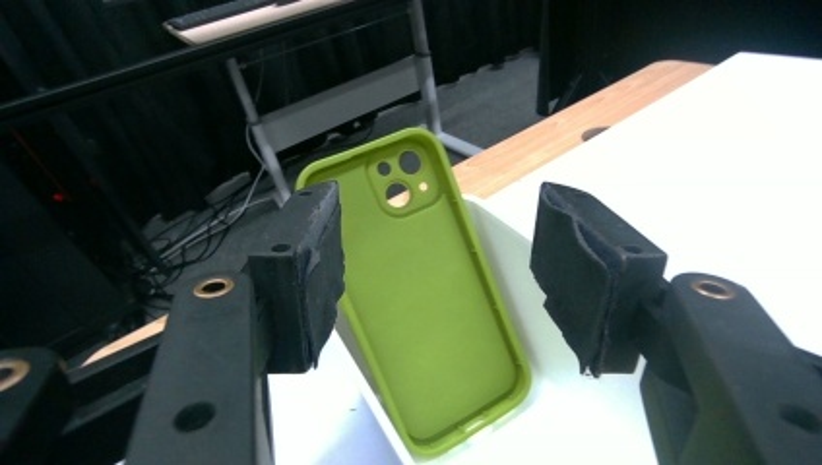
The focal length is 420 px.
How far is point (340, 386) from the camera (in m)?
0.254
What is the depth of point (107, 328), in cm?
123.5
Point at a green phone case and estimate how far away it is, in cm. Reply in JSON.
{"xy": [421, 305], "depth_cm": 21.5}
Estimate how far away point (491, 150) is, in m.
0.495
